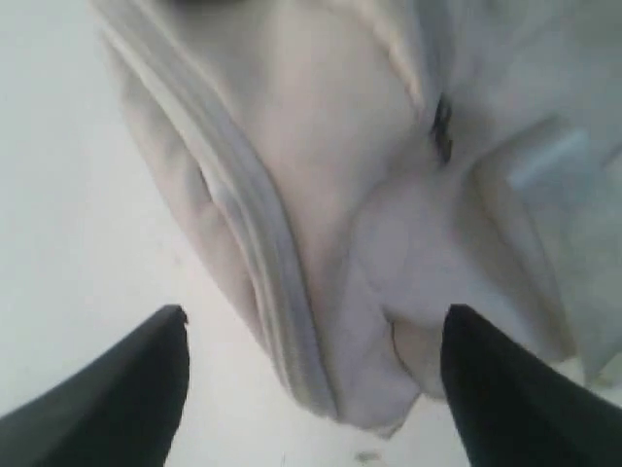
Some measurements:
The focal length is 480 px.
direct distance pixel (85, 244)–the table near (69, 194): 0.04 m
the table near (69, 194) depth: 0.36 m
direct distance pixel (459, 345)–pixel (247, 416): 0.24 m
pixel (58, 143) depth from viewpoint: 0.37 m
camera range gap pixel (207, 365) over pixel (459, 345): 0.22 m
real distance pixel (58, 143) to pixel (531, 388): 0.38 m
